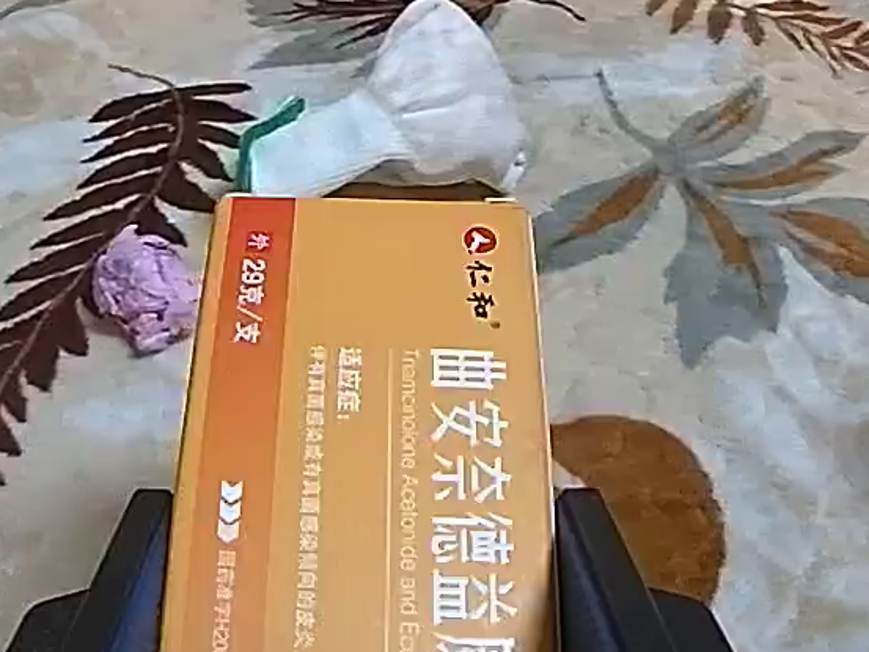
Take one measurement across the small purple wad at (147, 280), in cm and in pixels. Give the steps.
Actual span ≈ 3.2 cm
Endpoints: (133, 351), (156, 236)
Span in the image = √((156 − 133)² + (351 − 236)²) = 117 px
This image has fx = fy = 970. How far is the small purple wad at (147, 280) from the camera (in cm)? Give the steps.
Distance from the camera = focal length × actual span ÷ span in the image = 970 × 3.2 ÷ 117 = 26.5 cm
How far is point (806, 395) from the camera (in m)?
0.242
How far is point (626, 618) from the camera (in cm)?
9.2
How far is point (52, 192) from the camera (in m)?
0.318
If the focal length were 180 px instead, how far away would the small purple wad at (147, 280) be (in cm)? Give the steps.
Distance from the camera = focal length × actual span ÷ span in the image = 180 × 3.2 ÷ 117 = 4.9 cm
